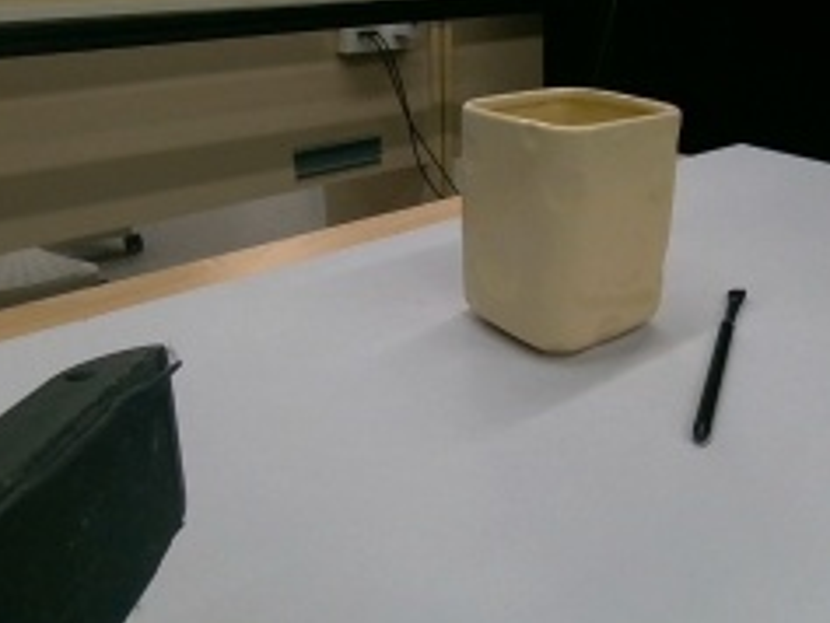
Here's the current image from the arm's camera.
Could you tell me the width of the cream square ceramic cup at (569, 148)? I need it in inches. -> About 3.8 inches.
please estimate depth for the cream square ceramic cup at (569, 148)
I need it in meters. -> I'd say 0.309 meters.
